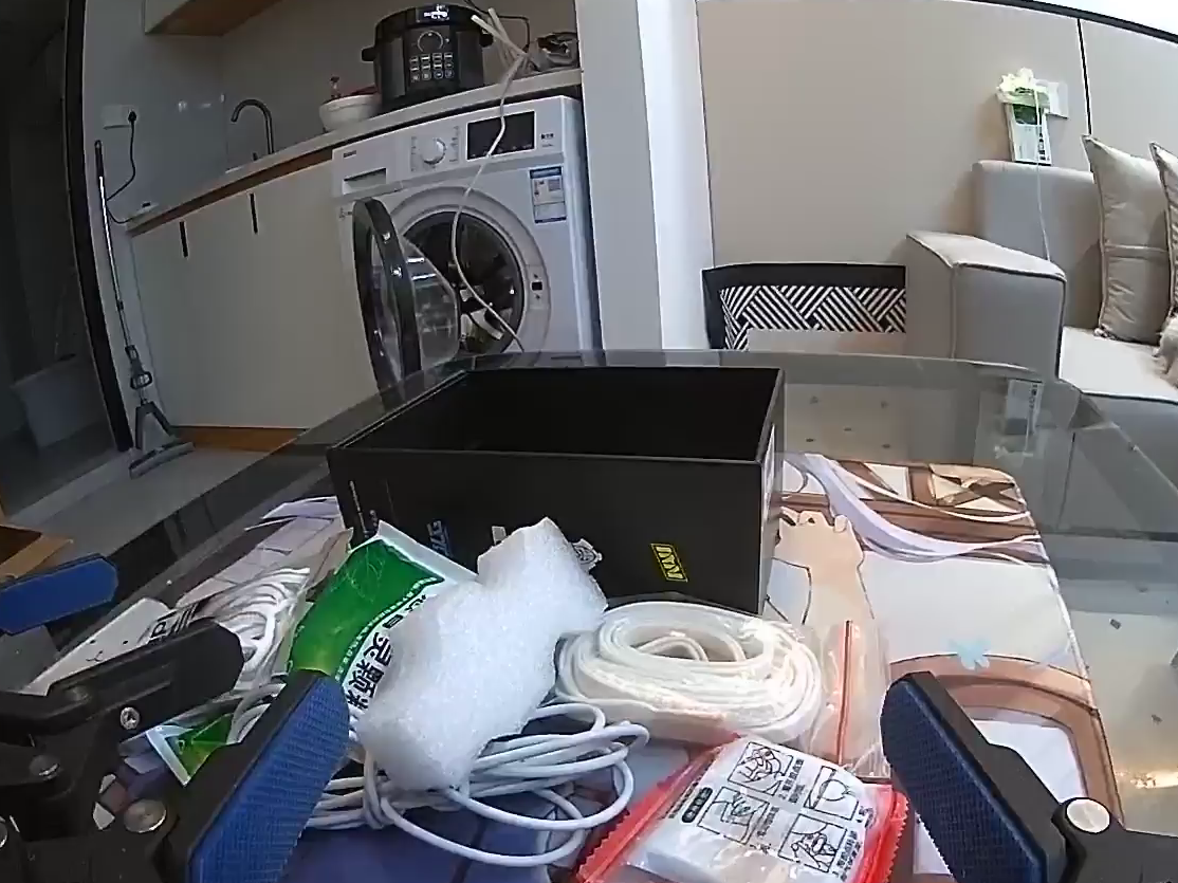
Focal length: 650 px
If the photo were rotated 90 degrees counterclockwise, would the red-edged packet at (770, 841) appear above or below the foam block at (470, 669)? above
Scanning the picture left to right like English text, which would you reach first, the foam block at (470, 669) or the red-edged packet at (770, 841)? the foam block
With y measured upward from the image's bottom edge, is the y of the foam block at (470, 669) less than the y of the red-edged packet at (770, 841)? no
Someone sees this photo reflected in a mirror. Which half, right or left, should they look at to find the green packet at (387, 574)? right
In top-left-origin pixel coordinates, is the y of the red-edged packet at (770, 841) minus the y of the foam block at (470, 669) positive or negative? positive
